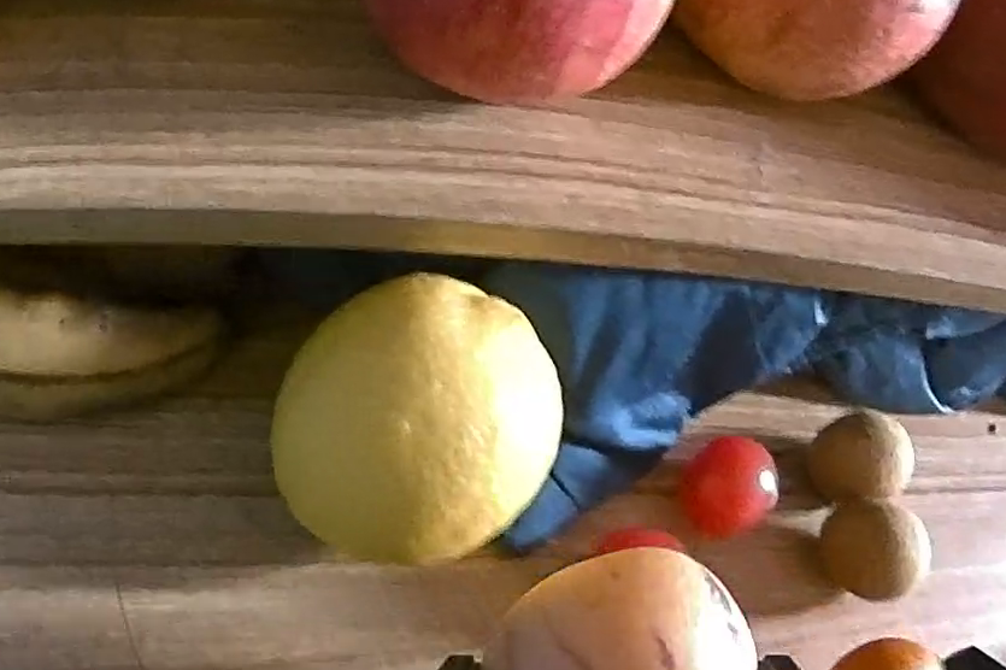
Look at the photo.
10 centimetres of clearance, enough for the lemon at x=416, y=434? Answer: Yes.
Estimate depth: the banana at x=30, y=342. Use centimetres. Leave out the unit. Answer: 15.5
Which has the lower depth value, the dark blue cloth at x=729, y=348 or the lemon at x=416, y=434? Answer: lemon
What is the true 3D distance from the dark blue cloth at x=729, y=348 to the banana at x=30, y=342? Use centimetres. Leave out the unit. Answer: 15.6
